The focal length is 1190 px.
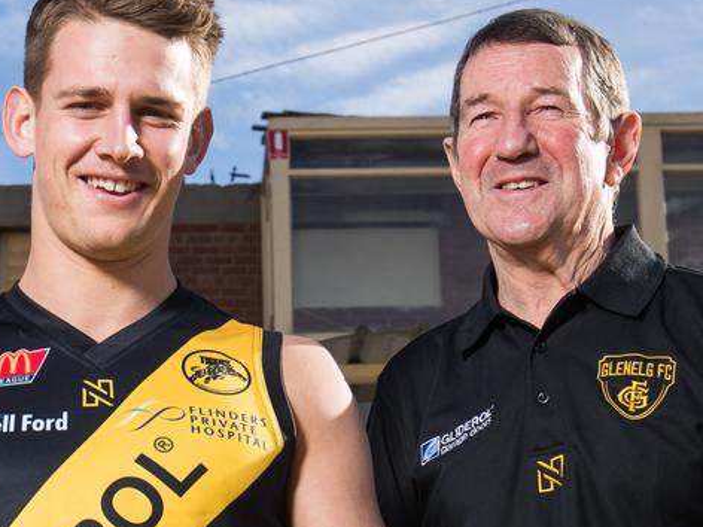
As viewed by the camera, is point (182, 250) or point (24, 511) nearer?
point (24, 511)

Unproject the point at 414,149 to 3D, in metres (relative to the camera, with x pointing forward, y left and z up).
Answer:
(9.58, -0.51, 0.91)

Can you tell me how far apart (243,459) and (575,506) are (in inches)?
25.4

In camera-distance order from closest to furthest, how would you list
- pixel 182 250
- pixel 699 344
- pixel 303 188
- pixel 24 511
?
pixel 24 511, pixel 699 344, pixel 303 188, pixel 182 250

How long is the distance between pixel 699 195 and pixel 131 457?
8477 mm

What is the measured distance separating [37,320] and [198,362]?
11.8 inches

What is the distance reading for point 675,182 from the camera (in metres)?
9.69

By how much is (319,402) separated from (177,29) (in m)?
0.72

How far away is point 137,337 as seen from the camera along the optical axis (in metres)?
2.13

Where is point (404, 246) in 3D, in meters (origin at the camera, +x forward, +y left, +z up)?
(9.45, -0.42, 0.14)

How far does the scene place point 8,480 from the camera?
6.27 feet

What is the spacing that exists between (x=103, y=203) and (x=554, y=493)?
3.24 ft

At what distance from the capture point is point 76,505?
1.91m

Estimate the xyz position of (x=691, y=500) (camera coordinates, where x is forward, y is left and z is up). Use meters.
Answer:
(2.19, -0.62, -0.43)

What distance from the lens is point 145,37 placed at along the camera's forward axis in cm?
213

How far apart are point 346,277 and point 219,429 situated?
7.40 m

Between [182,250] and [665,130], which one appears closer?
[665,130]

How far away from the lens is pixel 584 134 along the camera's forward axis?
2504 millimetres

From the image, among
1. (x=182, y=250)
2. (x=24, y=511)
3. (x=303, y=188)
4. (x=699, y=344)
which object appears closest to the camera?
(x=24, y=511)

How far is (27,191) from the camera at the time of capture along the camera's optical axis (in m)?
12.2

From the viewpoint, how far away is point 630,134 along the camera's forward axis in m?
2.64

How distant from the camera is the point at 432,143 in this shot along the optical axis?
959 cm

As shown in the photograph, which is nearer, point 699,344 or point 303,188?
point 699,344
